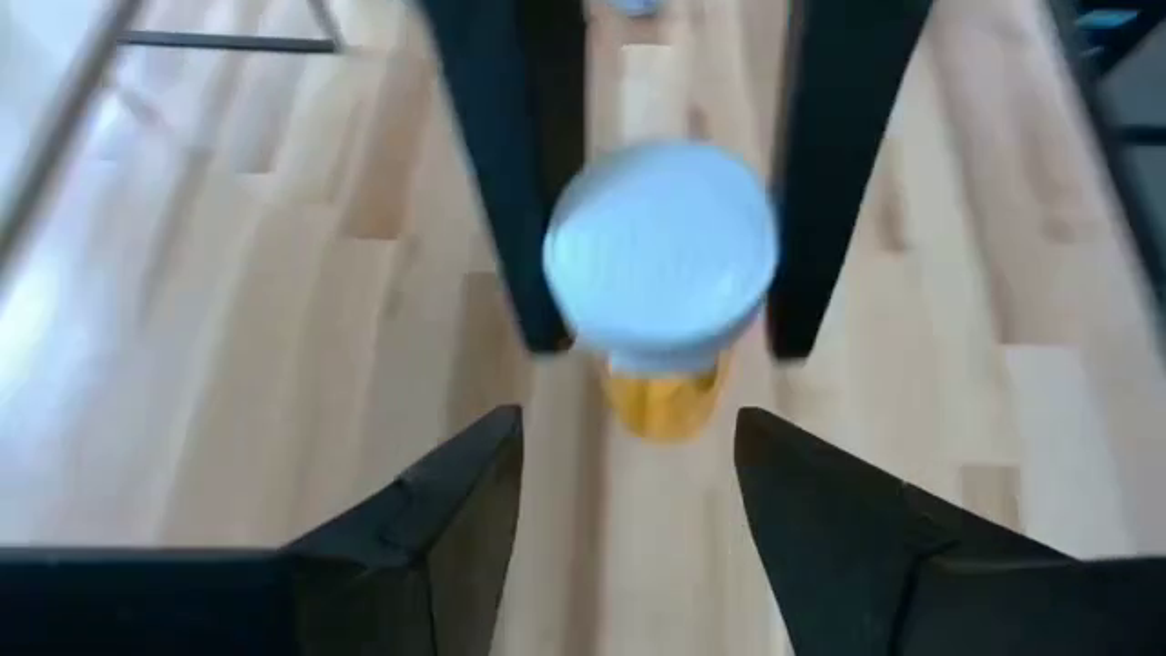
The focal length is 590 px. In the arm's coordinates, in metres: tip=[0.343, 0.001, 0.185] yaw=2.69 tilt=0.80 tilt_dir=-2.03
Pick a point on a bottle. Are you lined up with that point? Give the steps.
Bottle: pixel (662, 234)
Going straight down, the gripper lands at: (641, 435)
Error right in the picture: about 0.000 m
Error up in the picture: about 0.014 m
Picture right, in the arm's axes = (cos(yaw), sin(yaw)) = (cos(2.69), sin(2.69)) = (-0.900, 0.436)
Picture up, in the arm's axes = (-sin(yaw), cos(yaw)) = (-0.436, -0.900)
Move = error right * picture right + error up * picture up = 0.000 * (-0.900, 0.436) + 0.014 * (-0.436, -0.900) = (-0.006, -0.013) m
New position = tip + move = (0.343, 0.001) + (-0.006, -0.013) = (0.337, -0.012) m
Distance to move = sqrt((-0.006)^2 + (-0.013)^2) = 0.014 m
Lined up (within 0.02 m)? 0.014 < 0.02, so yes
